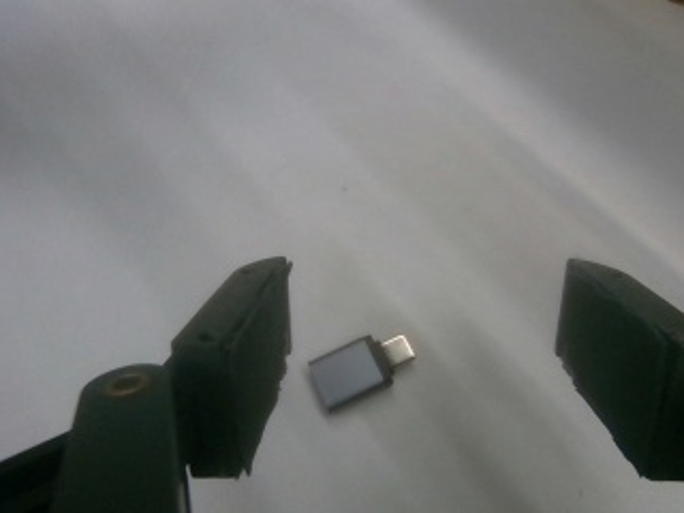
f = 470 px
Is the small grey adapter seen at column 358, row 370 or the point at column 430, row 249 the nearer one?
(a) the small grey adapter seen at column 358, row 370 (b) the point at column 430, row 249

a

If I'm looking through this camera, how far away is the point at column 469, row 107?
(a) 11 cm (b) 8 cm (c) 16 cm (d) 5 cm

c

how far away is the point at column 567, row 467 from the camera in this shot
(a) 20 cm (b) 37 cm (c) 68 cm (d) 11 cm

d

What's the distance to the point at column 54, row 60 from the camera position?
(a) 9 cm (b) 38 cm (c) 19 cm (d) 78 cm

c

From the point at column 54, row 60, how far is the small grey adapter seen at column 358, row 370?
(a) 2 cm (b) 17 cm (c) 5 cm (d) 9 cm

b

